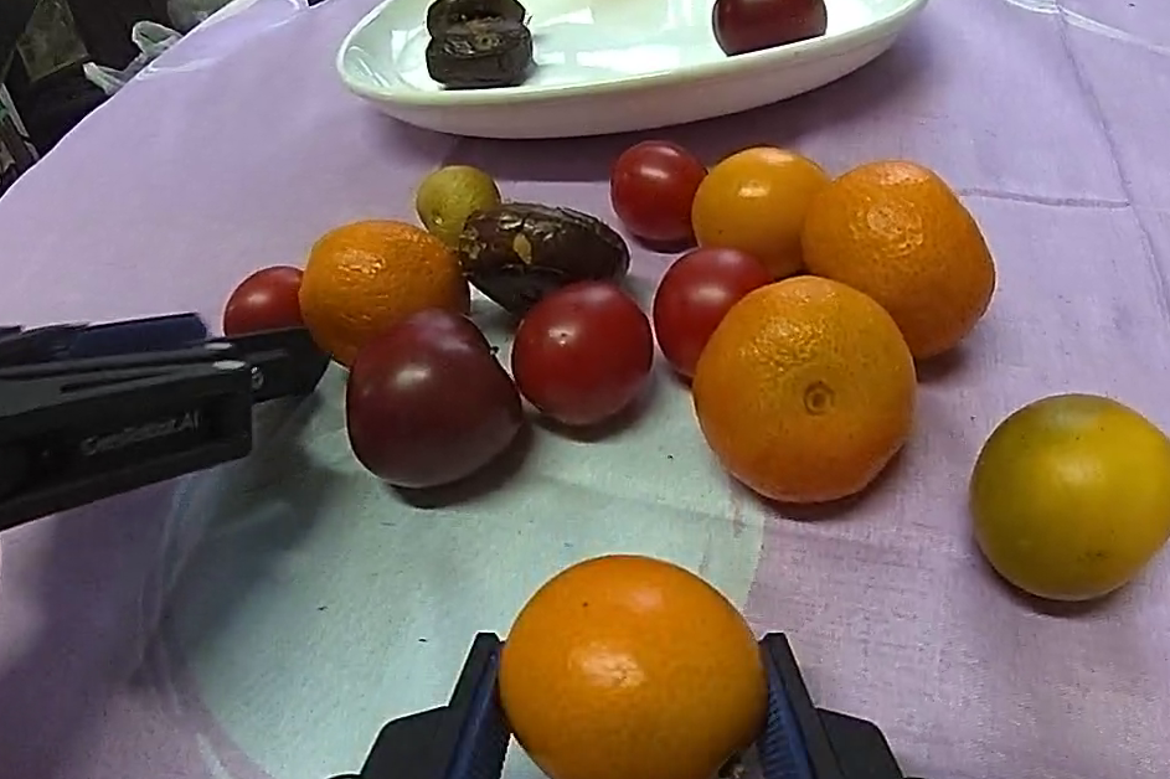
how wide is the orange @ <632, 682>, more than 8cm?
no
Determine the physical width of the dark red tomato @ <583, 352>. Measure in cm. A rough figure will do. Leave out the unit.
3
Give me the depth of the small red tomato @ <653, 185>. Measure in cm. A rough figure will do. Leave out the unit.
20
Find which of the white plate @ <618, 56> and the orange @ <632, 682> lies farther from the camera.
white plate
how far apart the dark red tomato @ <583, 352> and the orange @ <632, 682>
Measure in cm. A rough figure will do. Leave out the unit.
8
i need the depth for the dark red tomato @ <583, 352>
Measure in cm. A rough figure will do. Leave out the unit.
16
